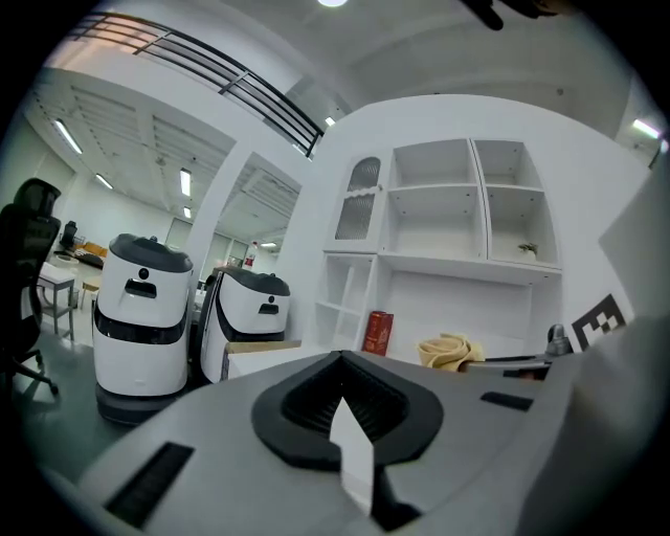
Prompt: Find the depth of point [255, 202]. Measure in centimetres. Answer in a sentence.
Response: Its depth is about 295.9 centimeters.

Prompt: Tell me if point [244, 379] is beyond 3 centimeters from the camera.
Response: Yep

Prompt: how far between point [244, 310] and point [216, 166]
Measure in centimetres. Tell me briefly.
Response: Estimated: 268.0 centimeters.

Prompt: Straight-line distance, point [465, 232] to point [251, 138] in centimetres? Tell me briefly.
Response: Somewhere around 222.9 centimeters.

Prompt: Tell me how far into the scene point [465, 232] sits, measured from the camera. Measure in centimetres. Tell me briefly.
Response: Approximately 64.9 centimeters.

